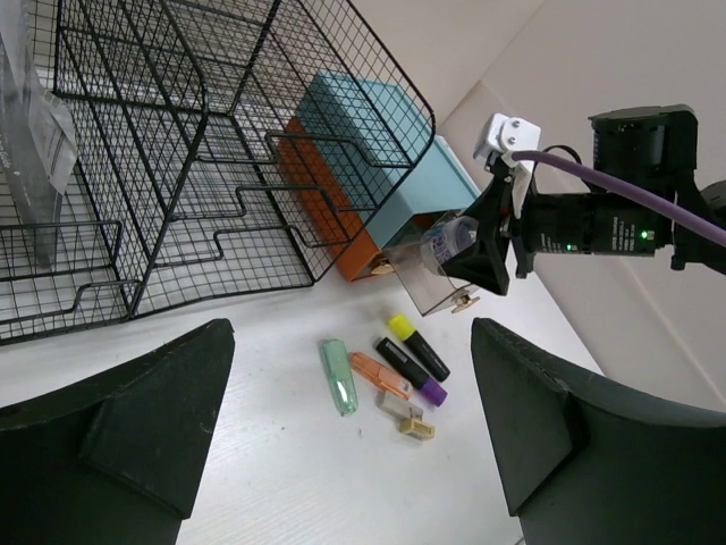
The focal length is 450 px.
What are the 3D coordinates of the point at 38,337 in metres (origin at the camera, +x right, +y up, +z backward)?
(-0.266, -0.048, -0.356)

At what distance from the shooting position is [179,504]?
107mm

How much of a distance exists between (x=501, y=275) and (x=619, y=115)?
166 millimetres

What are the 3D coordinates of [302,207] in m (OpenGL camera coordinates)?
(-0.089, 0.100, -0.620)

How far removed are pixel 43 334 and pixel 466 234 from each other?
15.36 inches

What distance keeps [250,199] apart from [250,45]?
20.6 cm

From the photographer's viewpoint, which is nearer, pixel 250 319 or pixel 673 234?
pixel 673 234

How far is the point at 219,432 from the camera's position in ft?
1.296

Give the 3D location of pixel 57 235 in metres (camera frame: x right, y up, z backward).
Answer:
(-0.285, 0.040, -0.406)

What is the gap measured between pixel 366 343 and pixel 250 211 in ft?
0.728

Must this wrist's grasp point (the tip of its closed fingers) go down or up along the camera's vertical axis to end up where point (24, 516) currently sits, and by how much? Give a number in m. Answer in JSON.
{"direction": "down", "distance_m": 0.018}

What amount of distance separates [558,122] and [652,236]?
1.868ft

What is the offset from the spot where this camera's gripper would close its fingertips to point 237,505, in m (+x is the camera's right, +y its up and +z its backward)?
(-0.102, -0.174, -0.220)

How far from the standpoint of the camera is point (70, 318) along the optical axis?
0.379m

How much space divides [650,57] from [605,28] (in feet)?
0.318

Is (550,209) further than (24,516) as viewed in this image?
Yes

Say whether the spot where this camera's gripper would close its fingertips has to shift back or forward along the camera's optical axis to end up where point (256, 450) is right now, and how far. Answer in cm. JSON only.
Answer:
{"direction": "forward", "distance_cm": 25.4}

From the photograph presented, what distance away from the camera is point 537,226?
399 millimetres

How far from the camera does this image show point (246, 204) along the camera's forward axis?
22.27 inches

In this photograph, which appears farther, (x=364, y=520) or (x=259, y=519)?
(x=364, y=520)

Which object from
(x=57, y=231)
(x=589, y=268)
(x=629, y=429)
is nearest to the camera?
(x=629, y=429)

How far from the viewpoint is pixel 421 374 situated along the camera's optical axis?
1.791ft

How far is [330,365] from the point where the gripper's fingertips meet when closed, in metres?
0.351

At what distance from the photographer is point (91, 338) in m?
0.380

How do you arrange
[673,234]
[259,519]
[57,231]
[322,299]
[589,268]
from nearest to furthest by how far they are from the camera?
[673,234] → [259,519] → [57,231] → [322,299] → [589,268]

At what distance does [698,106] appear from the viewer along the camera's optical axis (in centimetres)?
68.6

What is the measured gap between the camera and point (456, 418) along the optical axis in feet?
1.836
